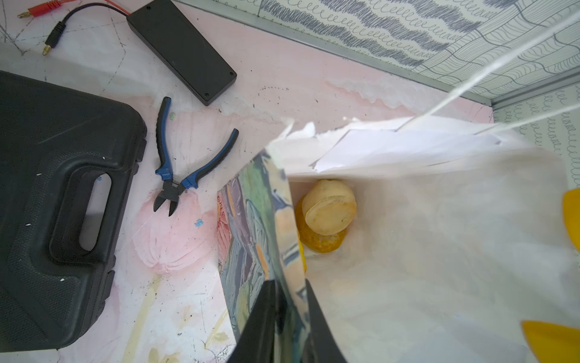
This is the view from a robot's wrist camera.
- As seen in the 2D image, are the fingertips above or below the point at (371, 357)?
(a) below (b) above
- (b) above
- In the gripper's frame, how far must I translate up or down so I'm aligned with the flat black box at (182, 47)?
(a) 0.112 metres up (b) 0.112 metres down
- (a) 0.112 metres up
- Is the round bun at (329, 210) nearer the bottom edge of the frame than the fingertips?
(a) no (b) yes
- (a) no
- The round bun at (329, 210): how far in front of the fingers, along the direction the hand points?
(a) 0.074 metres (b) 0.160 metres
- (b) 0.160 metres
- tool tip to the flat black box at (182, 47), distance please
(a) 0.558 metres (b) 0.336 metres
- (b) 0.336 metres
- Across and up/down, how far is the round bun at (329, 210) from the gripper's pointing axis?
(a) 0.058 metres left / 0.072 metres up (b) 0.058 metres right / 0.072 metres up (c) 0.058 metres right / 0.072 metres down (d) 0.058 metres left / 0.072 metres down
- (c) 0.058 metres right / 0.072 metres down
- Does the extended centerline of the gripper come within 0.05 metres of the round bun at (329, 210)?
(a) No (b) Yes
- (a) No
